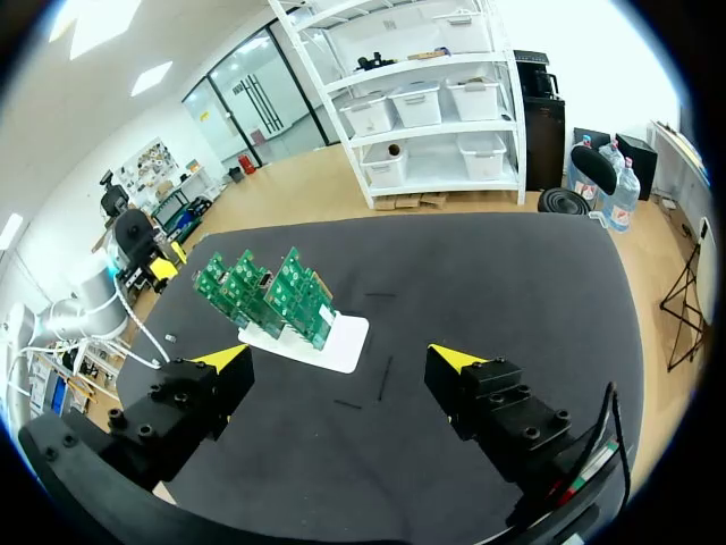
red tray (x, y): not visible
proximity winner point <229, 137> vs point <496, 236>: point <496, 236>
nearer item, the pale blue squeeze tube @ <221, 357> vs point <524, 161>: not in frame
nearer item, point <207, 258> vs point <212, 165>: point <207, 258>
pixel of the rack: <343, 344>
